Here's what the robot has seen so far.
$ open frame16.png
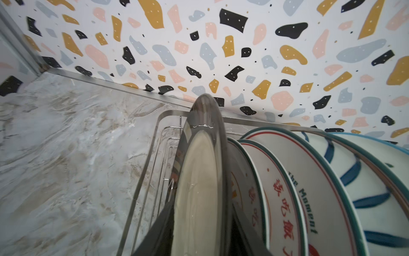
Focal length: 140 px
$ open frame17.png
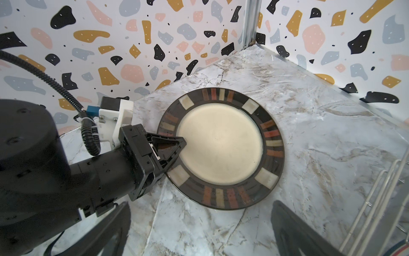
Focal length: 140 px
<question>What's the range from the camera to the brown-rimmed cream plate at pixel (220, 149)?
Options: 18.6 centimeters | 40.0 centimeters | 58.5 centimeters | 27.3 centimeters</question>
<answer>27.3 centimeters</answer>
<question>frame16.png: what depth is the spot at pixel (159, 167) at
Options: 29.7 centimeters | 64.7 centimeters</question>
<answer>29.7 centimeters</answer>
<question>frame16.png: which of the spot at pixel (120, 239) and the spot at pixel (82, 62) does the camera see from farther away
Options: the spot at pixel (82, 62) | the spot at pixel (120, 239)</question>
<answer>the spot at pixel (82, 62)</answer>
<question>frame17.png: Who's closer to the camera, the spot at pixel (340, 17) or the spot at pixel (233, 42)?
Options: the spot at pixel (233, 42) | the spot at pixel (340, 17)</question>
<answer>the spot at pixel (340, 17)</answer>
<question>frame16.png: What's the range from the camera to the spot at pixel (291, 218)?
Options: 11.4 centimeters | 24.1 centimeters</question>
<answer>11.4 centimeters</answer>
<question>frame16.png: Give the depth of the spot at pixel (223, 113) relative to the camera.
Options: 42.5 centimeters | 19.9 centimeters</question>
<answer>42.5 centimeters</answer>
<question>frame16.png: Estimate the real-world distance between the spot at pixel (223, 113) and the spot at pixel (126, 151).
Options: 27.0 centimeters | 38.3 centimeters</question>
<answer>27.0 centimeters</answer>
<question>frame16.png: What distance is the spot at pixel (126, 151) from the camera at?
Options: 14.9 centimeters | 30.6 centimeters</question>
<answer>30.6 centimeters</answer>
